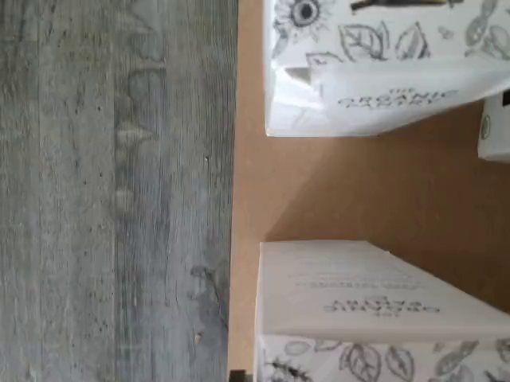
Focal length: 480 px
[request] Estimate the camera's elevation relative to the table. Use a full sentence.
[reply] The camera is 292 mm above the table.
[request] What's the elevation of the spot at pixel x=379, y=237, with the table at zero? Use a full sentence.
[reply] Relative to the table, the height of the spot at pixel x=379, y=237 is 0 mm.
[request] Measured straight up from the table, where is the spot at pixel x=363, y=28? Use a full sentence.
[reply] Relative to the table, the height of the spot at pixel x=363, y=28 is 186 mm.
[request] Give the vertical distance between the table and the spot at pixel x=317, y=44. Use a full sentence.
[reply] The spot at pixel x=317, y=44 is 185 mm above the table.
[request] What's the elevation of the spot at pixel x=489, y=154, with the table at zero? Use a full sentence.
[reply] Measured up from the table, the spot at pixel x=489, y=154 is at 16 mm.
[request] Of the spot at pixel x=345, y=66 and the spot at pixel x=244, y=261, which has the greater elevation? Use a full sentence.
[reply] The one that's higher is the spot at pixel x=345, y=66.
